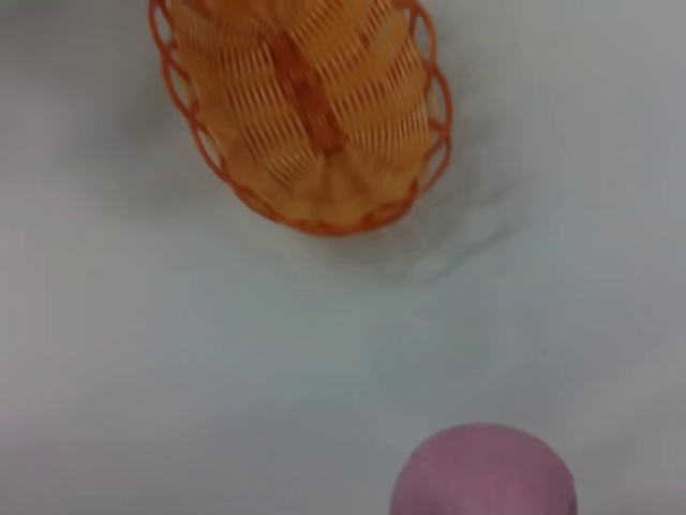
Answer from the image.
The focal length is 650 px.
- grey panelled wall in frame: false
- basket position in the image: <302, 106>
